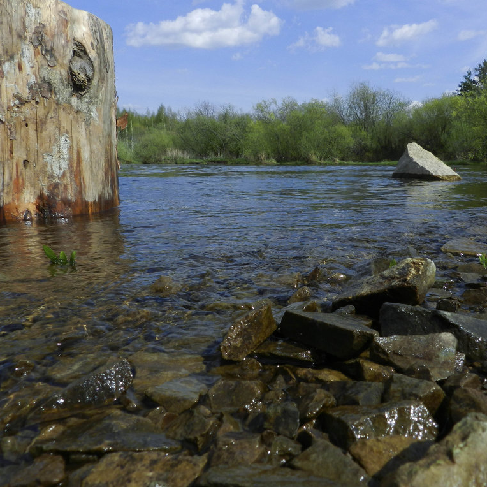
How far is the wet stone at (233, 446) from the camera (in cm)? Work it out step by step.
Endpoints: (211, 453), (265, 448)
Physical size ≈ 3.9 cm
Size in the image = √((265 - 211)² + (453 - 448)²) = 54 px
Focal length ≈ 530 px
Distance from the camera = focal length · physical size / size in the image = 530 · 3.9 / 54 = 38.3 cm
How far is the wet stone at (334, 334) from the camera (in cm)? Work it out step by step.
Endpoints: (284, 314), (368, 346)
Physical size ≈ 8.7 cm
Size in the image = √((368 - 284)² + (346 - 314)²) = 90 px
Distance from the camera = focal length · physical size / size in the image = 530 · 8.7 / 90 = 51.2 cm
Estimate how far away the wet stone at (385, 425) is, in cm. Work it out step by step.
Endpoints: (323, 429), (433, 418)
Physical size ≈ 8.3 cm
Size in the image = √((433 - 323)² + (429 - 418)²) = 111 px
Distance from the camera = focal length · physical size / size in the image = 530 · 8.3 / 111 = 39.6 cm
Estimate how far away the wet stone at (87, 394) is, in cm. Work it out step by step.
Endpoints: (29, 422), (131, 368)
Physical size ≈ 9.5 cm
Size in the image = √((131 - 29)² + (422 - 368)²) = 115 px
Distance from the camera = focal length · physical size / size in the image = 530 · 9.5 / 115 = 43.8 cm
